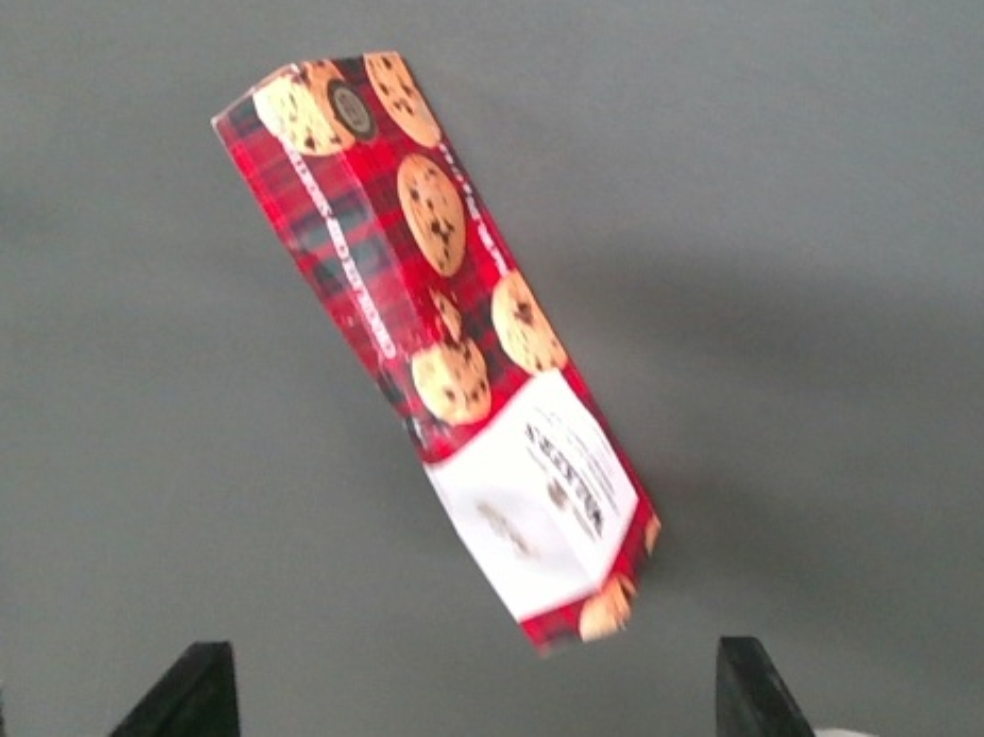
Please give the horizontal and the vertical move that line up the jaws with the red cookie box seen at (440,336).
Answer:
0.020 metres to the left, 0.044 metres up
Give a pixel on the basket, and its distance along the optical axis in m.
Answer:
no basket in view
